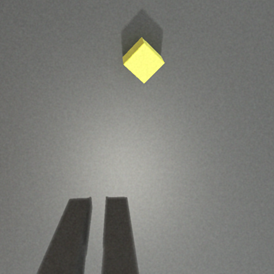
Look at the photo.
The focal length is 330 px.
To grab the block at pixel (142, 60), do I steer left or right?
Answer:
right
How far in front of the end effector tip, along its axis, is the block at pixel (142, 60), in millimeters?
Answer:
208
